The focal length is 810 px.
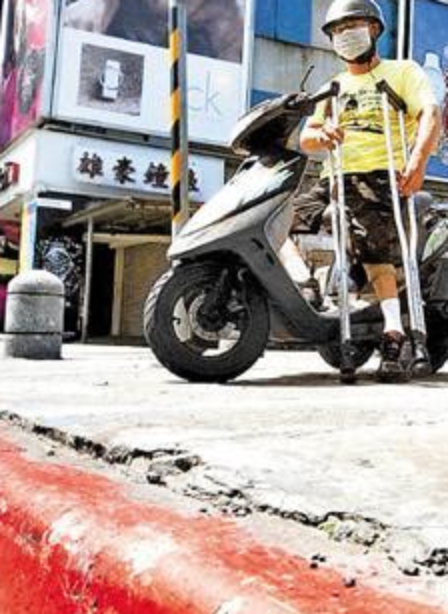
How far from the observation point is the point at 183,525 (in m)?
1.07

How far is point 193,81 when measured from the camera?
1577 centimetres

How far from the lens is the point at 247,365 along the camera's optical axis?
3934mm

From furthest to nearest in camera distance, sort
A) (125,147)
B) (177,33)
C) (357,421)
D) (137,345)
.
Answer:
(125,147)
(137,345)
(177,33)
(357,421)

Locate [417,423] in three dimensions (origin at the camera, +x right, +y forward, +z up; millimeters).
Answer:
(514, 2176, -308)

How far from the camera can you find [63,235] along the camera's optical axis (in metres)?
15.4

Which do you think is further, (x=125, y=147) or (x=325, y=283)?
(x=125, y=147)

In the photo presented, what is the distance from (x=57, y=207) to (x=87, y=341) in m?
2.45

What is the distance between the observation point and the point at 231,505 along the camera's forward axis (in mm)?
1313

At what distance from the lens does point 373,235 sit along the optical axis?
4.20 meters

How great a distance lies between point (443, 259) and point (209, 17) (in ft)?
42.1

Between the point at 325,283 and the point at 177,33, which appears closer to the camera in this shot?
the point at 325,283

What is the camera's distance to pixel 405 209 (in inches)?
164

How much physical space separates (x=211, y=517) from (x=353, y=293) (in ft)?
11.3

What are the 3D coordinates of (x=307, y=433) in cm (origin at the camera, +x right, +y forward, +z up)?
(20, 198, -31)

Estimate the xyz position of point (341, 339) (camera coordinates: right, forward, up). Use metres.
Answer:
(0.58, 4.03, -0.16)

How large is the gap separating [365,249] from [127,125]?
450 inches

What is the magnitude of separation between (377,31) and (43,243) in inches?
446

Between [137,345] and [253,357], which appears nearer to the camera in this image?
[253,357]

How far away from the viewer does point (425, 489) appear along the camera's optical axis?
1296mm

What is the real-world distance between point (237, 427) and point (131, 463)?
1.48 feet

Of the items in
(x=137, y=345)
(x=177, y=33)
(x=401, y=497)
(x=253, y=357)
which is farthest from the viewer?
(x=137, y=345)

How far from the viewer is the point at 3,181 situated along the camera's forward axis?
15427 mm
